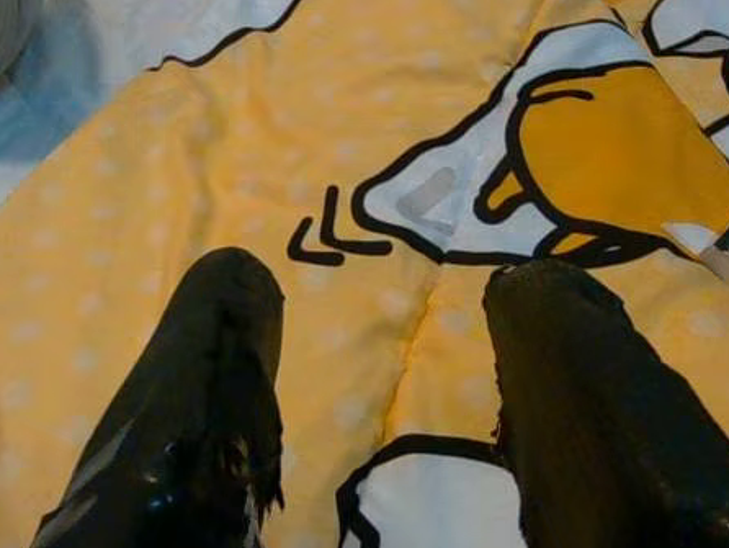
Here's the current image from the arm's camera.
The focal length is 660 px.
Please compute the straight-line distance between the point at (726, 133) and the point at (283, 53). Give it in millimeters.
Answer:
219 millimeters
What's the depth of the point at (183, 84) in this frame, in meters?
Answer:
0.348 meters
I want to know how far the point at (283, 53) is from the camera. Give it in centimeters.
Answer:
35.3 centimeters
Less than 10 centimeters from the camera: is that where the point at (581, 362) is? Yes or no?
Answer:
yes
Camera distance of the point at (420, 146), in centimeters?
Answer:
28.0 centimeters
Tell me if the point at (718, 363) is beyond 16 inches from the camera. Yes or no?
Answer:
no
